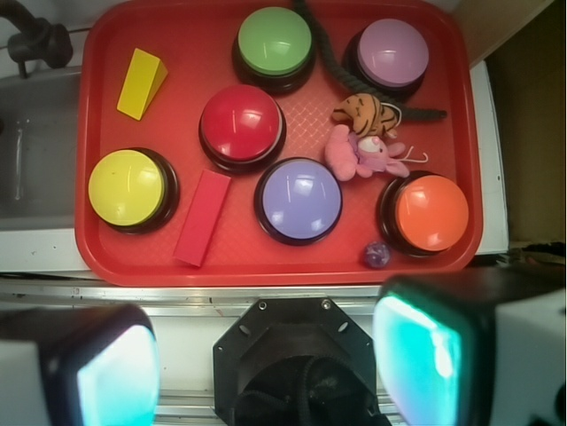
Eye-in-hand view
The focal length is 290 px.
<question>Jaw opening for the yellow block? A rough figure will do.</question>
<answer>0.03 m</answer>
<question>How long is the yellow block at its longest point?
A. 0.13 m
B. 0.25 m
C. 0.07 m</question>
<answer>C. 0.07 m</answer>
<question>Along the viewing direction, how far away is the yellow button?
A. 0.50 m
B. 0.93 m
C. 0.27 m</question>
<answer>C. 0.27 m</answer>
